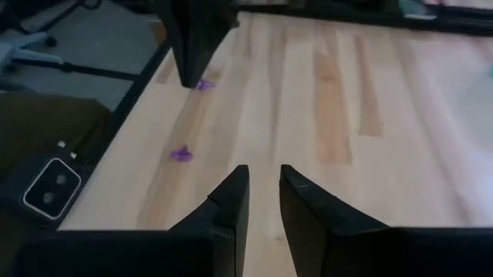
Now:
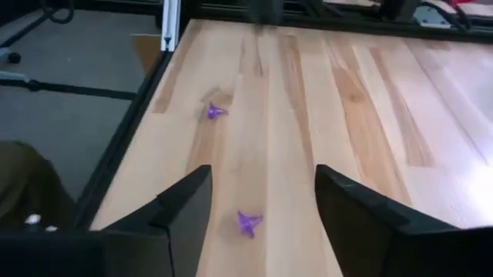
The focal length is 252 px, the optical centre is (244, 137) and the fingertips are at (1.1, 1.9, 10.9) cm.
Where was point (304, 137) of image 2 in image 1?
[274, 107]
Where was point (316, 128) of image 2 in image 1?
[285, 104]
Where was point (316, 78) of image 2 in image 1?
[297, 62]
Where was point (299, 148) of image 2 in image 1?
[268, 115]
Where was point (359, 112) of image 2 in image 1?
[328, 91]
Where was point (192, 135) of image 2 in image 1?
[183, 100]
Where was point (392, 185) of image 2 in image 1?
[340, 149]
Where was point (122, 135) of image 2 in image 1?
[128, 102]
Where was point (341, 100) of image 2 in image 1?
[315, 81]
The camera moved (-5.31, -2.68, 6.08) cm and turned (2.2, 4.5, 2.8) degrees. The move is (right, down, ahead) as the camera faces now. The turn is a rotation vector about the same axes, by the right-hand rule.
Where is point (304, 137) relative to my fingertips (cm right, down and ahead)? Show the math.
In image 1: (274, 107)
Lens distortion: small
Without the rotation = (274, 107) rotated by (-2.2, -4.5, -2.8) degrees = (253, 116)
Shift in x = 253 − 304 = -51 px
Pixels from centre = 253 − 244 = 9 px
Depth = (focal length × move right − pixels from centre × move ahead) / shift = (252 × (-5.31) − 9 × 6.08) / (-51) = (-1338.12 − 54.72) / (-51) = -1392.84 / (-51) = 27.3 cm
Right of the camera = (x − centre x) × depth / focal length = (304 − 244) × 27.3 / 252 = 6.5 cm
Down from the camera = (y − centre y) × depth / focal length = (137 − 137) × 27.3 / 252 = 0.0 cm
Offset = (right, down, depth) − fingertips = (6.5, 0.0, 27.3) − (1.1, 1.9, 10.9) = (5.4, -1.9, 16.4) cm
Between the fingers? no
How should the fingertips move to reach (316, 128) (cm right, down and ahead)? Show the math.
In image 1: (285, 104)
Lens distortion: small
Without the rotation = (285, 104) rotated by (-2.2, -4.5, -2.8) degrees = (263, 113)
Shift in x = 263 − 316 = -53 px
Pixels from centre = 263 − 244 = 19 px
Depth = (focal length × move right − pixels from centre × move ahead) / shift = (252 × (-5.31) − 19 × 6.08) / (-53) = (-1338.12 − 115.52) / (-53) = -1453.64 / (-53) = 27.4 cm
Right of the camera = (x − centre x) × depth / focal length = (316 − 244) × 27.4 / 252 = 7.8 cm
Down from the camera = (y − centre y) × depth / focal length = (128 − 137) × 27.4 / 252 = -1.0 cm
Offset = (right, down, depth) − fingertips = (7.8, -1.0, 27.4) − (1.1, 1.9, 10.9) = (6.7, -2.9, 16.5) cm
Between the fingers? no
